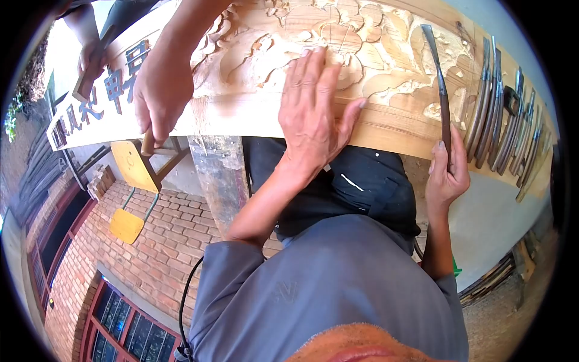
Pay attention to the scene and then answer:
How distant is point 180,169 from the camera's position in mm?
1325

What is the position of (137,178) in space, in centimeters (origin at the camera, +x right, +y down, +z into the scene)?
(-86.8, -5.0, 86.0)

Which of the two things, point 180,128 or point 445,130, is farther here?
point 180,128

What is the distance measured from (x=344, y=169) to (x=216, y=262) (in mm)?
302

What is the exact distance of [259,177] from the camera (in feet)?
1.460

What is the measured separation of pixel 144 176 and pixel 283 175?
3.067ft

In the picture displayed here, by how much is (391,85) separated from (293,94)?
15.1cm

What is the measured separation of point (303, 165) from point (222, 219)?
1.363 ft

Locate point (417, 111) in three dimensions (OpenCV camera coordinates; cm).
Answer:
(21.3, -11.8, 21.6)

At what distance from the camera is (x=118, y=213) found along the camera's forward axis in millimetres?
802

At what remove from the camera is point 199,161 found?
436mm

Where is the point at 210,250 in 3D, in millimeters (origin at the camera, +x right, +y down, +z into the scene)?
(-134, 119, 310)

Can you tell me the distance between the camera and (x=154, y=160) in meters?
1.285

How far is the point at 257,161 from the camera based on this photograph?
0.422m

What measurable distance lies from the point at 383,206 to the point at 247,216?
0.272 m

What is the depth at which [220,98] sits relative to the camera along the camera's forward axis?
0.286 metres

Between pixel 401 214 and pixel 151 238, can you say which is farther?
pixel 151 238

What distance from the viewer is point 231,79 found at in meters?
0.260

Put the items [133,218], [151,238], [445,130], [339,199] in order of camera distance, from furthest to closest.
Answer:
[151,238] → [133,218] → [339,199] → [445,130]

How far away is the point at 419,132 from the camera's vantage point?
234 mm

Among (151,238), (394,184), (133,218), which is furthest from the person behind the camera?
(151,238)

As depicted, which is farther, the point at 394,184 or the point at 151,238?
the point at 151,238

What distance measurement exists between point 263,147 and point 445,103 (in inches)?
14.35
